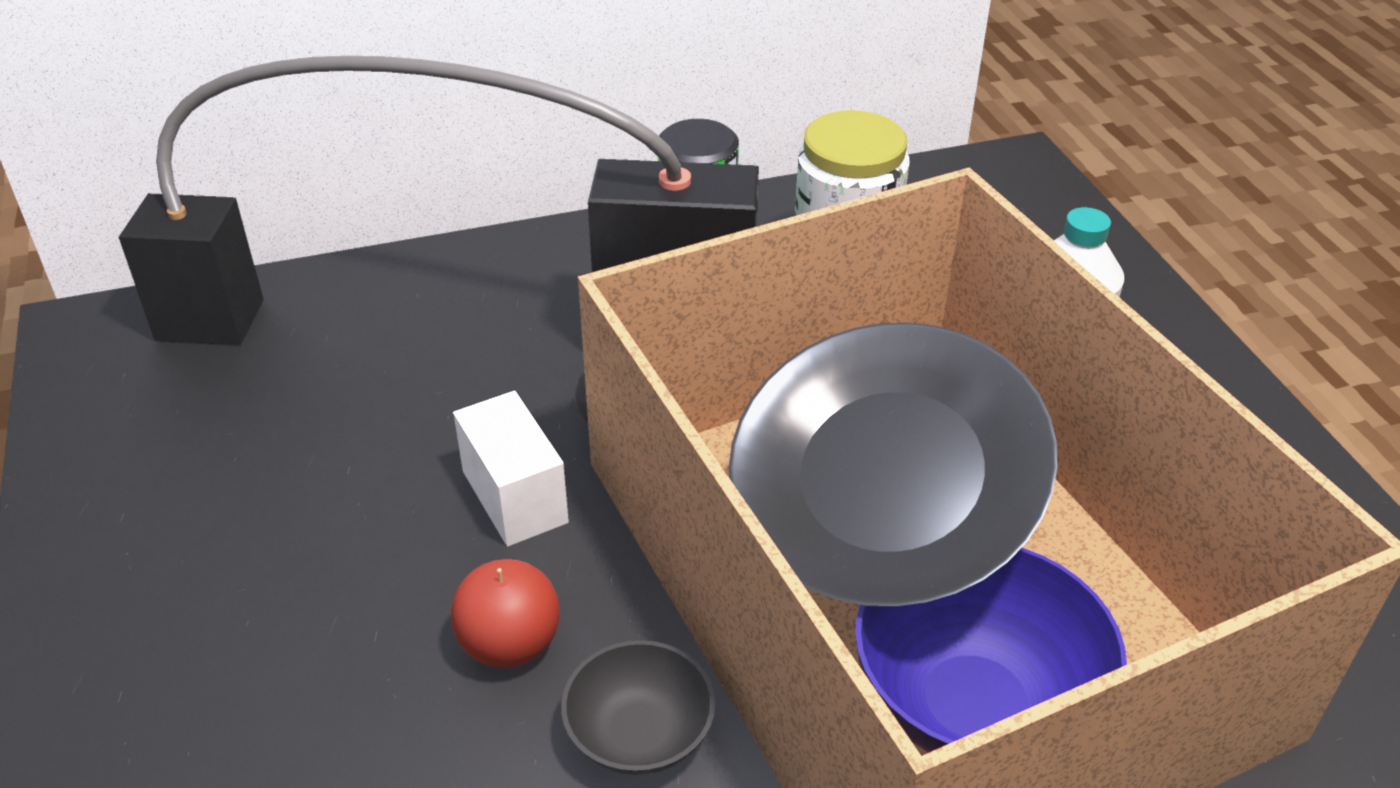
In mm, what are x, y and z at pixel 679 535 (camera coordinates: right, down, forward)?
(-13, 86, 816)

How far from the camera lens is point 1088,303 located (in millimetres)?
861

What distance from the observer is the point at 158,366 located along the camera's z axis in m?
1.047

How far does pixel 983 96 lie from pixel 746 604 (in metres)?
2.352

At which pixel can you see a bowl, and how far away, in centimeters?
(987,649), 83.8 centimeters

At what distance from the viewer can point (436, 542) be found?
0.913 m

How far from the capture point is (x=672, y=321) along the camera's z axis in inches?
35.71

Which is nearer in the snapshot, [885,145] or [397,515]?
[397,515]

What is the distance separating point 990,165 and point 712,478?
65.9 cm

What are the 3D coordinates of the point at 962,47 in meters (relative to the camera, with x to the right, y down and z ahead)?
(0.278, -0.367, 1.415)

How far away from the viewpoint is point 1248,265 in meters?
2.437

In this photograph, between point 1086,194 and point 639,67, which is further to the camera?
point 639,67

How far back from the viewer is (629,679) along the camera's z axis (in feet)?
2.684

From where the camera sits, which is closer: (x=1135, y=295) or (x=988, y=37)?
(x=1135, y=295)

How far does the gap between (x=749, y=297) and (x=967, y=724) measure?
319 millimetres

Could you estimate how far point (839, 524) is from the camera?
828 mm

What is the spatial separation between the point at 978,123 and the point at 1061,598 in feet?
6.984

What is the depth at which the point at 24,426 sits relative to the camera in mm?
996
